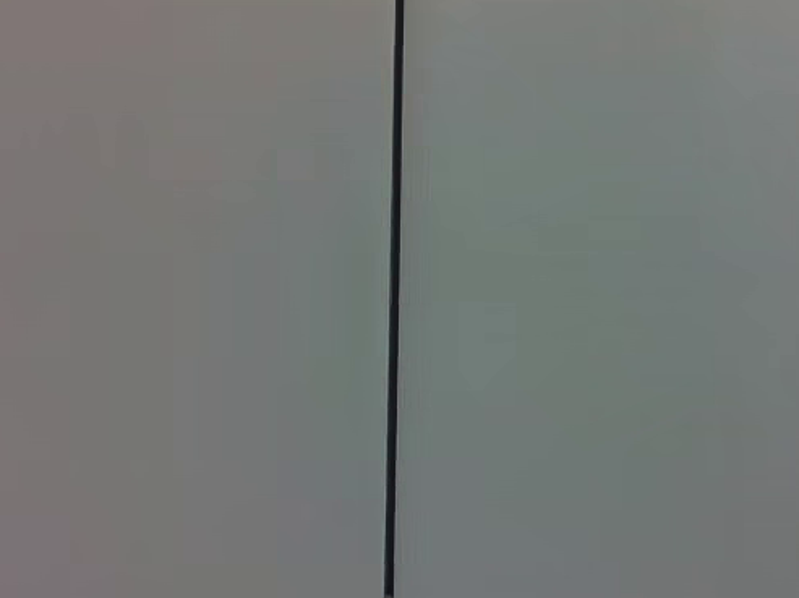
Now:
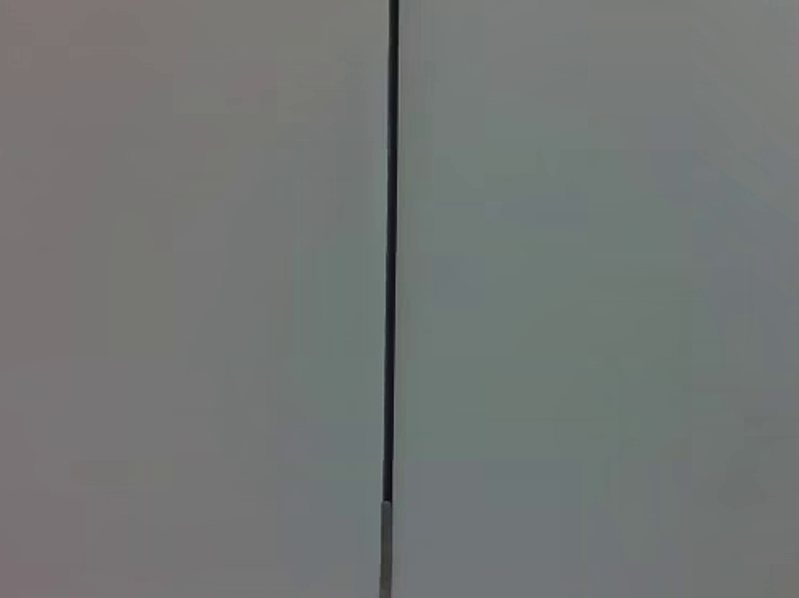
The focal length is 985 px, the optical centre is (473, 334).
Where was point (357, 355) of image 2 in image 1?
[362, 453]
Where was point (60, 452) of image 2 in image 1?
[73, 551]
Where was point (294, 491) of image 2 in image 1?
[299, 588]
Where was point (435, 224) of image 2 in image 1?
[437, 327]
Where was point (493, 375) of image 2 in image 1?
[494, 472]
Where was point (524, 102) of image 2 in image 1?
[522, 213]
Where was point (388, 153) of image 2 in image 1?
[393, 260]
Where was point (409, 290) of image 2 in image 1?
[412, 390]
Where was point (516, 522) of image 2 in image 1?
out of view
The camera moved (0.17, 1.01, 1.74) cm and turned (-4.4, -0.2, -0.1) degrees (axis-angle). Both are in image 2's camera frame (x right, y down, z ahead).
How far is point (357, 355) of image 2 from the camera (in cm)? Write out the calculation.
Match in image 1: (362, 453)
Lens distortion: small
With the camera's turn undone = (362, 453) rotated by (4.4, 0.2, 0.1) degrees = (366, 377)
Parallax in y = 377 - 355 = 22 px
Pixels from centre = 377 - 334 = 43 px
Depth = (focal length * move down - pixels from centre * move ahead) / parallax = (985 * 1.01 - 43 * 1.74) / 22 = (994.85 - 74.82) / 22 = 920.03 / 22 = 41.8 cm
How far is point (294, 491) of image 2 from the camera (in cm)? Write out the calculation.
Match in image 1: (299, 588)
Lens distortion: small
With the camera's turn undone = (299, 588) rotated by (4.4, 0.2, 0.1) degrees = (305, 508)
Parallax in y = 508 - 491 = 17 px
Pixels from centre = 508 - 334 = 174 px
Depth = (focal length * move down - pixels from centre * move ahead) / parallax = (985 * 1.01 - 174 * 1.74) / 17 = (994.85 - 302.76) / 17 = 692.09 / 17 = 40.7 cm
